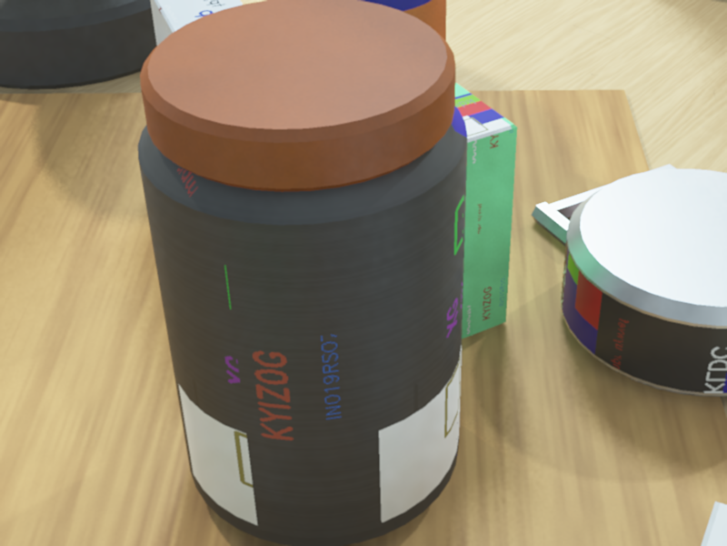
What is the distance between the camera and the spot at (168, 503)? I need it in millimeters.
It's roughly 322 mm from the lens.

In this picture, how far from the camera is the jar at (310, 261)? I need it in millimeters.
The jar at (310, 261) sits about 246 mm away.

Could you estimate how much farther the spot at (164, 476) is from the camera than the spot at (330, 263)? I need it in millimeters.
Close to 84 mm.

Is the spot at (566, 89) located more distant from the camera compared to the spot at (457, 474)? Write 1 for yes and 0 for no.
1

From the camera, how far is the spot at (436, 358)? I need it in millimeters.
The depth is 282 mm.

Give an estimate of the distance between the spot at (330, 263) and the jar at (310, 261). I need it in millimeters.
About 4 mm.

